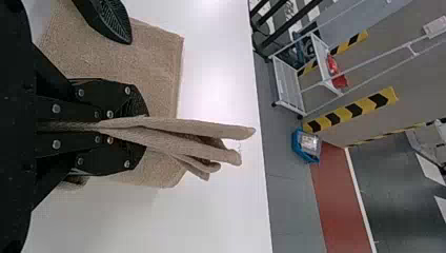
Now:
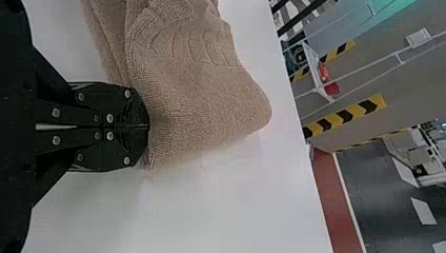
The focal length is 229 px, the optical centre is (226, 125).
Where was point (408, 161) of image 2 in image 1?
[435, 158]
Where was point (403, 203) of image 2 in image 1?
[424, 202]
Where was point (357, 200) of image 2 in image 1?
[368, 197]
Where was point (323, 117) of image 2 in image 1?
[332, 111]
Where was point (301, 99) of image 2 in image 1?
[310, 92]
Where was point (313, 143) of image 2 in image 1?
[322, 138]
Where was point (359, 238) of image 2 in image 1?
[368, 235]
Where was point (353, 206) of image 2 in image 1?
[365, 202]
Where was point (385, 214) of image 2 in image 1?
[401, 212]
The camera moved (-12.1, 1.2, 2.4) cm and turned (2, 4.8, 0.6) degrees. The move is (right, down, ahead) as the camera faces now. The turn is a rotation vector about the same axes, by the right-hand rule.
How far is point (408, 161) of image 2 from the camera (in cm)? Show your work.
Same point in image 1: (435, 158)
Lens distortion: small
With the camera's turn undone = (435, 158) rotated by (-2, -4.8, -0.6) degrees = (404, 162)
Shift in x = 404 - 408 = -4 px, too small to triangulate
Depth by eye ≈ 677.9 cm
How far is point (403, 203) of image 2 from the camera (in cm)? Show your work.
Same point in image 1: (424, 202)
Lens distortion: small
With the camera's turn undone = (424, 202) rotated by (-2, -4.8, -0.6) degrees = (395, 204)
Shift in x = 395 - 403 = -8 px, too small to triangulate
Depth by eye ≈ 440.4 cm
